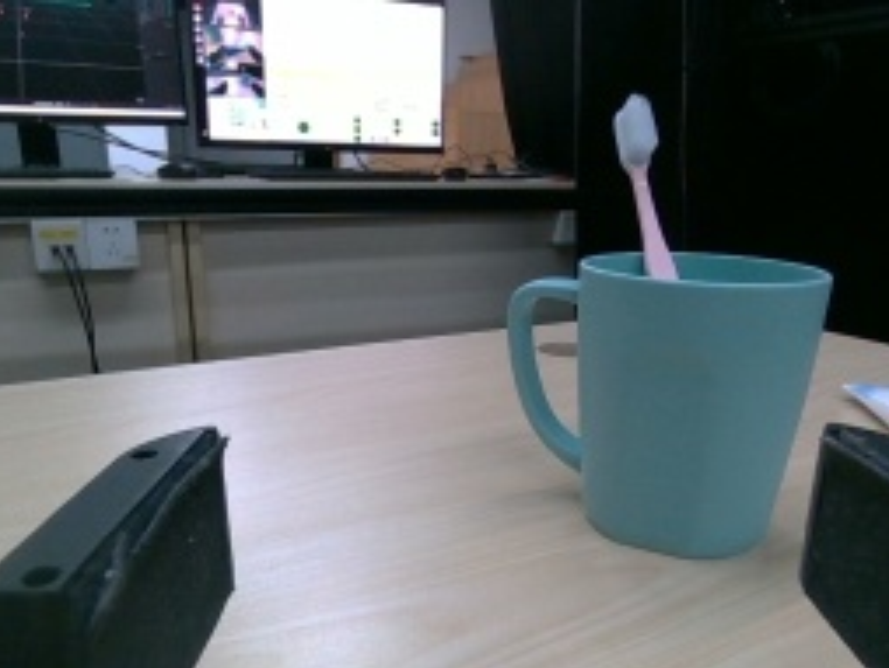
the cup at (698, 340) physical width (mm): 109
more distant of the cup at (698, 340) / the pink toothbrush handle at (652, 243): pink toothbrush handle
